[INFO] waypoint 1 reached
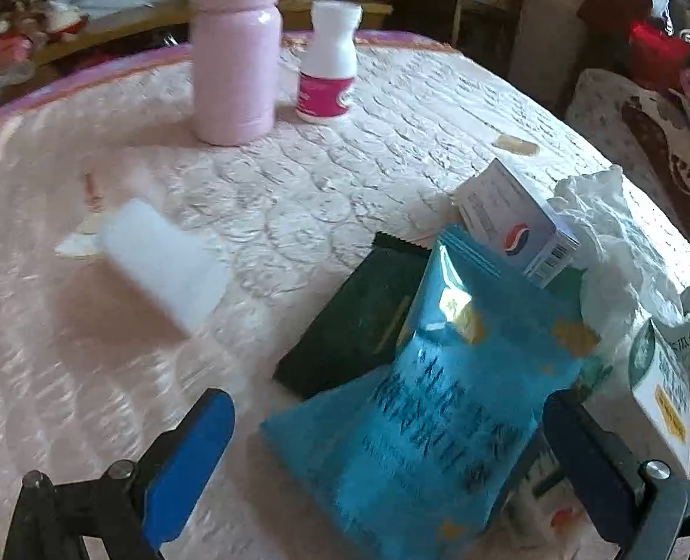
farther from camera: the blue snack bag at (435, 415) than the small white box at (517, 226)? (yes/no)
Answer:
No.
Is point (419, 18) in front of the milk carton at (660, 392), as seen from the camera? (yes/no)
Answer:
No.
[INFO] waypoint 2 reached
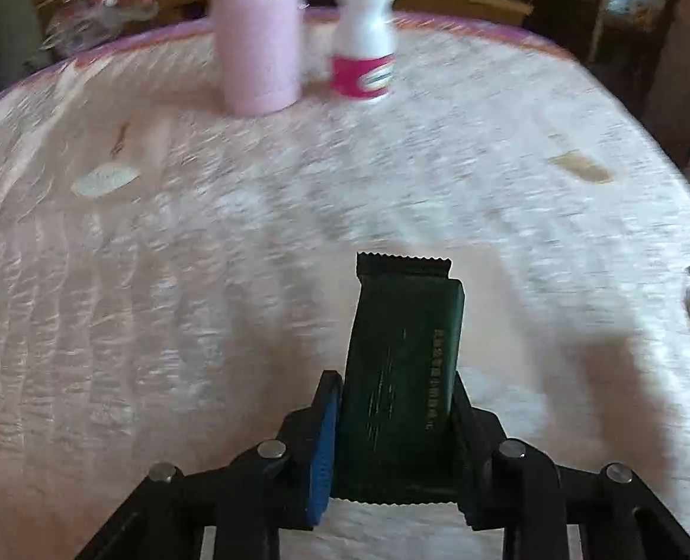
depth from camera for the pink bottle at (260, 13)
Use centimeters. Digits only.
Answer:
18.9
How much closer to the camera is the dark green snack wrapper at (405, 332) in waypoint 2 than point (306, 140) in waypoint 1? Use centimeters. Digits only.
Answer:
17.2
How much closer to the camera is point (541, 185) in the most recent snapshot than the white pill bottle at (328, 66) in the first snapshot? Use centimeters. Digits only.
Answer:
3.9
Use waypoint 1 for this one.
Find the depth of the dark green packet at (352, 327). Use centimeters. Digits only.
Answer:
16.0
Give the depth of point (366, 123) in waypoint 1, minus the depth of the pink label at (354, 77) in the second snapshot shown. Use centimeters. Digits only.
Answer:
6.9
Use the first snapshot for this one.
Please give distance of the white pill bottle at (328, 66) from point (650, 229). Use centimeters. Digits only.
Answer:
36.9
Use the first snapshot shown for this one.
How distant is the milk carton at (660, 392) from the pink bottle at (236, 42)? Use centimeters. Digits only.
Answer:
30.6
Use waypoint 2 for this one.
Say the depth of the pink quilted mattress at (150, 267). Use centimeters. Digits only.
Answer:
17.9
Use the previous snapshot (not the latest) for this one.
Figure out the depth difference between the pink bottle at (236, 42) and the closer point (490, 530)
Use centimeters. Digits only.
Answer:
8.6
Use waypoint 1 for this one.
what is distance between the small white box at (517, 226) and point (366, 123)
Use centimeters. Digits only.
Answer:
19.8
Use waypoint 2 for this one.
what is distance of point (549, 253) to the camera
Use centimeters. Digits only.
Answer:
19.1
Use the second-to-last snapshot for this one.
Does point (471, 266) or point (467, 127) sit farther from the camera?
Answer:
point (467, 127)
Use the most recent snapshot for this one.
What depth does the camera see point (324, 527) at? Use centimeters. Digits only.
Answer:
11.5
